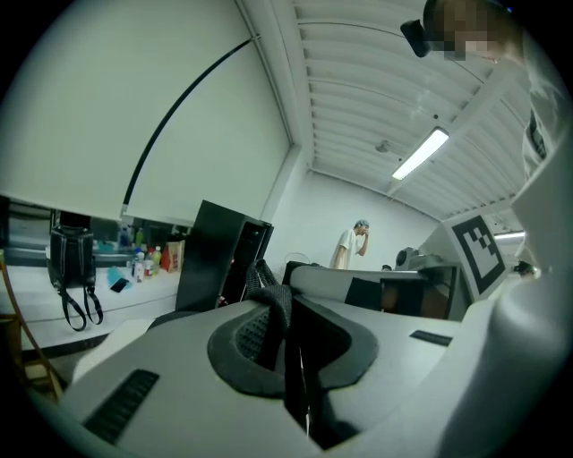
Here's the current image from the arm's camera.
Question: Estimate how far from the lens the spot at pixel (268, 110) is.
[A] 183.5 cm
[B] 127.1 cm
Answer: B

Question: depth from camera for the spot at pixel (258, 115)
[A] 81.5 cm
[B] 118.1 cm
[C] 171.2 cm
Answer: B

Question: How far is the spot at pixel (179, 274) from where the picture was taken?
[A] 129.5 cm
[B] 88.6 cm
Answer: B

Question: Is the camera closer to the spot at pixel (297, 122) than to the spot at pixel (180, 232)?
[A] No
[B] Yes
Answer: A

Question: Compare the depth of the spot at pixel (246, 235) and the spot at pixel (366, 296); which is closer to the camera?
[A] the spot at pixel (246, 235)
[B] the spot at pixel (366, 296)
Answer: B

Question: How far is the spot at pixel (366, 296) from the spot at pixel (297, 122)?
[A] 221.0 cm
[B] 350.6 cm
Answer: A

